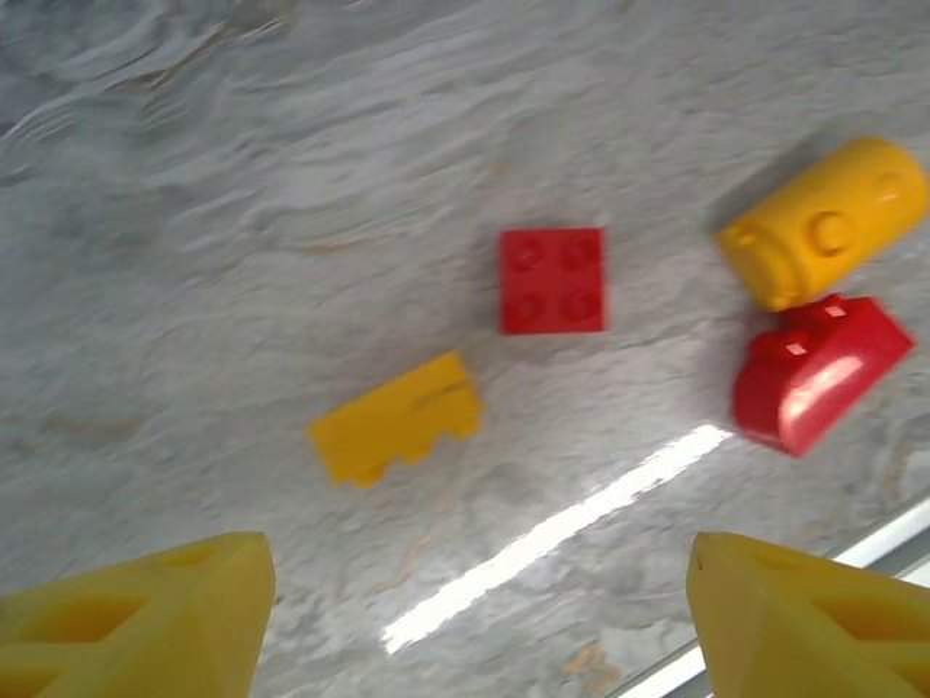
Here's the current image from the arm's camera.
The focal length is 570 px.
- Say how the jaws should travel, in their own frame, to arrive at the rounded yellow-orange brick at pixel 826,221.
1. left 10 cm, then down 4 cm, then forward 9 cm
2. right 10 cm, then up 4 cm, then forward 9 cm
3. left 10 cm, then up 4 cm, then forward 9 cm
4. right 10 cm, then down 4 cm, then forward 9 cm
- 2
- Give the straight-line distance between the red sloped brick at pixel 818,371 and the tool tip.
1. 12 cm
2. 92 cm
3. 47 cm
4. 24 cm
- 1
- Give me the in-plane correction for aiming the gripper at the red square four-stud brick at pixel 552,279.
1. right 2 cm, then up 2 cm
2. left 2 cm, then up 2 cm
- 1
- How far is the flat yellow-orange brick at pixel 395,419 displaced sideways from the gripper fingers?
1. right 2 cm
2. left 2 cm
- 2
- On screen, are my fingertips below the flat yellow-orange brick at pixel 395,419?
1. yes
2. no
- 1
